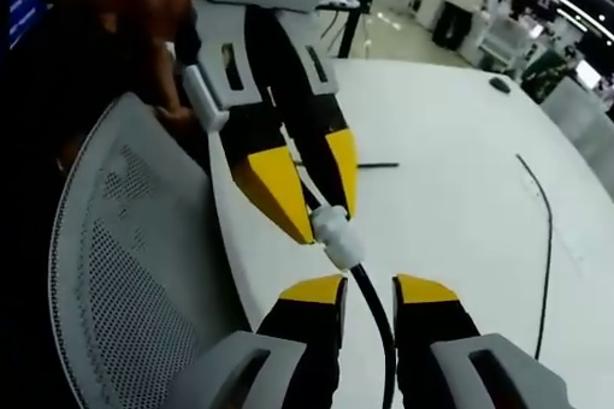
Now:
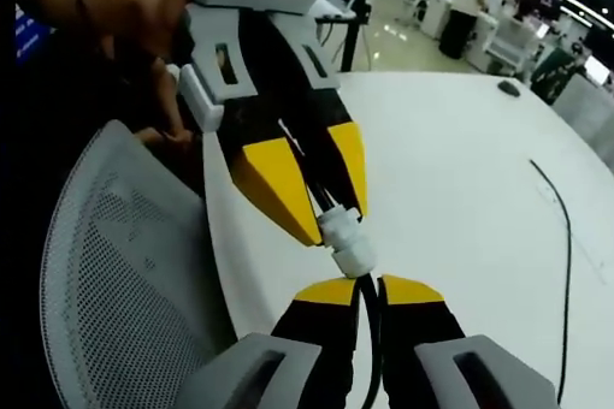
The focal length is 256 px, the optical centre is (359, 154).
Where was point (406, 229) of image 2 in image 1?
[401, 210]
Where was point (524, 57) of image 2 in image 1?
[516, 55]
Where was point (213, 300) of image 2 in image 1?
[220, 275]
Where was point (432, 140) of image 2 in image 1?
[426, 129]
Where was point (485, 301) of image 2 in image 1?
[472, 281]
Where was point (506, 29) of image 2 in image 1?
[500, 26]
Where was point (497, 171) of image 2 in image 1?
[485, 163]
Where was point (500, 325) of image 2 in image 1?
[485, 305]
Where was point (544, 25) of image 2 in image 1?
[539, 26]
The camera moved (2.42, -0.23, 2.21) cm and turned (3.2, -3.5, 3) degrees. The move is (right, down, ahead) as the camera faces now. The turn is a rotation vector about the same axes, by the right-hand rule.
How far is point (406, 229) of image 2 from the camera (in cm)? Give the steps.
Same point in image 1: (401, 210)
Lens distortion: small
With the camera's turn undone = (401, 210) rotated by (-3.2, 3.5, -3) degrees = (421, 223)
Parallax in x = 421 - 406 = 15 px
Pixels from centre = 421 - 359 = 62 px
Depth = (focal length * move right - pixels from centre * move ahead) / parallax = (256 * 2.42 - 62 * 2.21) / 15 = (619.52 - 137.02) / 15 = 482.5 / 15 = 32.2 cm
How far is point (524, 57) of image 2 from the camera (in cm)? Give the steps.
Same point in image 1: (516, 55)
Lens distortion: too large to triangulate
Estimated depth: about 233.1 cm
